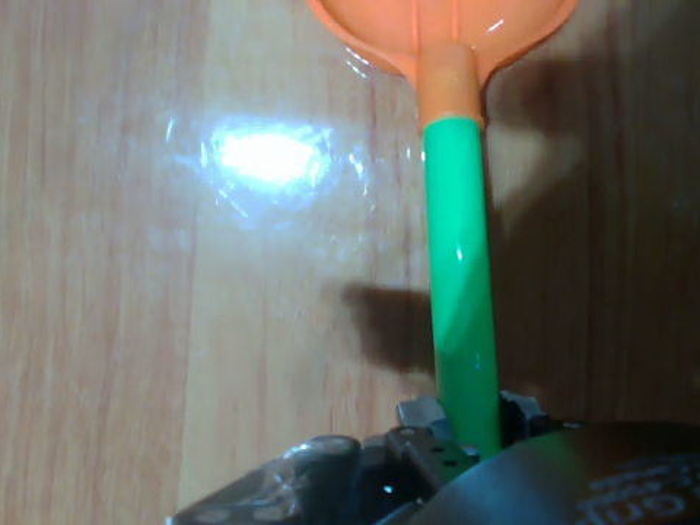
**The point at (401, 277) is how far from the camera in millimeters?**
about 283 millimeters

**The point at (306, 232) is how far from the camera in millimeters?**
about 281 millimeters

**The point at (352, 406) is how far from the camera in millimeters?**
about 294 millimeters

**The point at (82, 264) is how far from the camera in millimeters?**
about 287 millimeters

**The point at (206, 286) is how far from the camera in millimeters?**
about 287 millimeters

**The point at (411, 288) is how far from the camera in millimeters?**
about 283 millimeters

